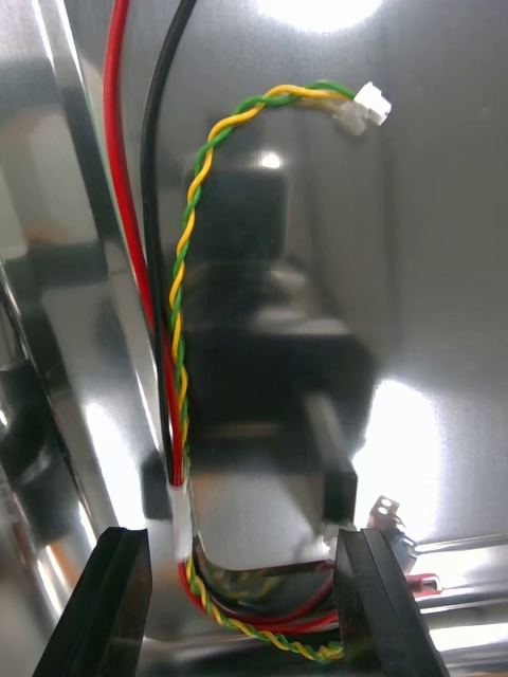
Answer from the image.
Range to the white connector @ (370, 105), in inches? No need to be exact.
3in
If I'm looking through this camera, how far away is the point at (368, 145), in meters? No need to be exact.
0.08m
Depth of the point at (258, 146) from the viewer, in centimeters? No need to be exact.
8cm
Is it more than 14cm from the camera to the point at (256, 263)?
no
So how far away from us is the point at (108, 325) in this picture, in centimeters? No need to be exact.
9cm
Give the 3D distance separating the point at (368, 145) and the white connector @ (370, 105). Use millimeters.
7mm
